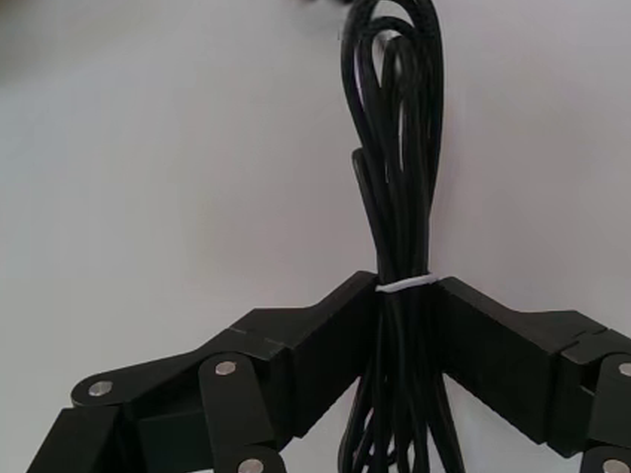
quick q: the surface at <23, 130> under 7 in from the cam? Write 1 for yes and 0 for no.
0

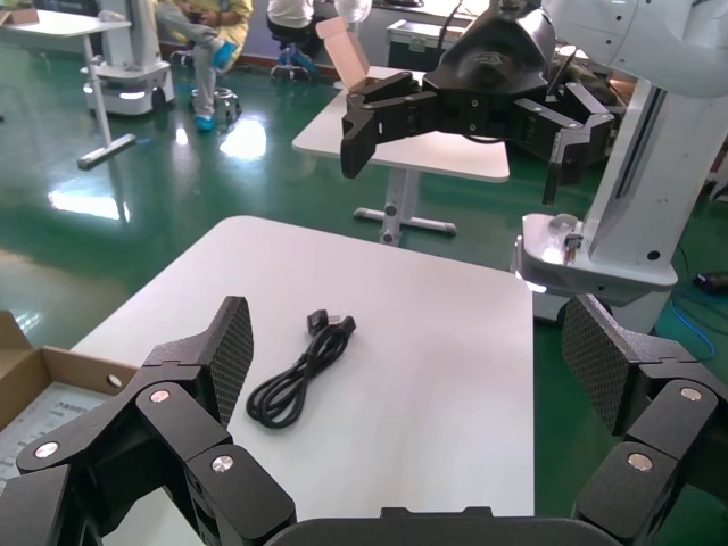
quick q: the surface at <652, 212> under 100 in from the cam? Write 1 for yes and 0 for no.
1

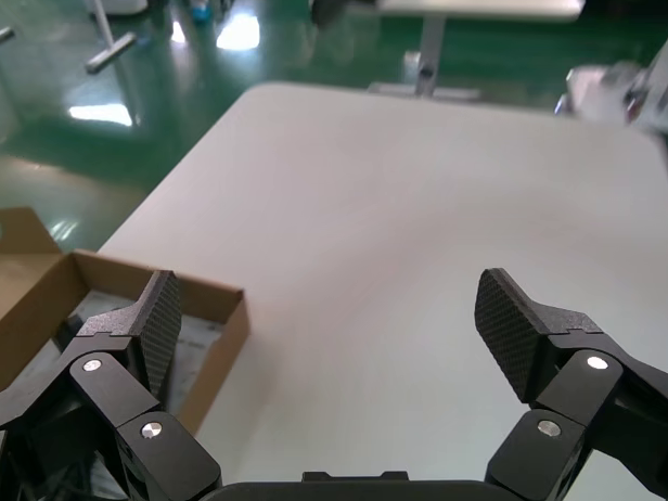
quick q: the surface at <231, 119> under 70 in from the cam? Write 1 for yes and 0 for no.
1

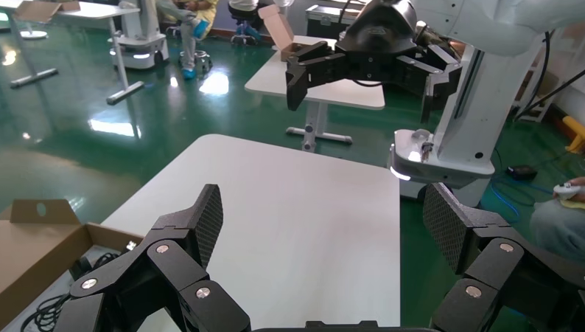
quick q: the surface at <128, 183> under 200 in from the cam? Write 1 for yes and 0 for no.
1

